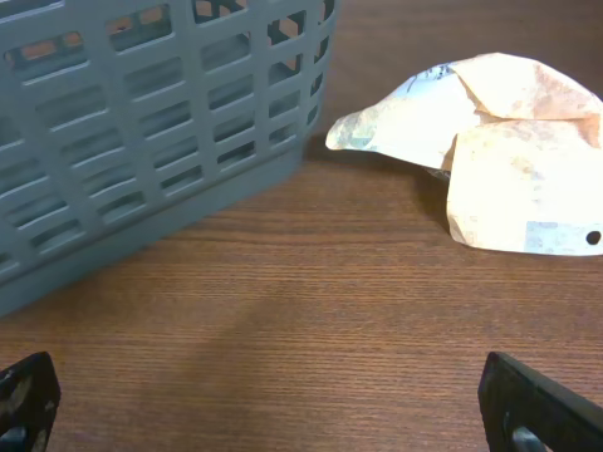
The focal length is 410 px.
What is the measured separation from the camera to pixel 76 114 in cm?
17.6

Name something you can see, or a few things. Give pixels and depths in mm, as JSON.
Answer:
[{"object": "pale paper bag", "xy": [528, 156], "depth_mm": 253}]

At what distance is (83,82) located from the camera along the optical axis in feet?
0.550

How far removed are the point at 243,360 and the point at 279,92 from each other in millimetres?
153

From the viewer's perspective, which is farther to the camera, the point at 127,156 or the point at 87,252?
the point at 87,252

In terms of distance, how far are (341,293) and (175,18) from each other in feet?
0.554

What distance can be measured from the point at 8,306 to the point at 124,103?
149 mm

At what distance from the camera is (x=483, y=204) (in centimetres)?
26.0

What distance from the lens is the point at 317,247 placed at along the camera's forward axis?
267 millimetres

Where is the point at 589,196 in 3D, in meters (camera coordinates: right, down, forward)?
(0.165, -0.017, 0.244)

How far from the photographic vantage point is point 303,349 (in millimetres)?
224

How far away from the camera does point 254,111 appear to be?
0.772ft

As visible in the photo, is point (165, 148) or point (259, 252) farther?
point (259, 252)

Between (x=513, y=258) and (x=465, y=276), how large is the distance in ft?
0.116

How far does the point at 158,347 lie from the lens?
223 millimetres

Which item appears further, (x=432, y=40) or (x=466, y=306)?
(x=432, y=40)

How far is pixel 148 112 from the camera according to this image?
0.641 feet

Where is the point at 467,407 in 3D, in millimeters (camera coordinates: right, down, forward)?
(81, 89, 205)
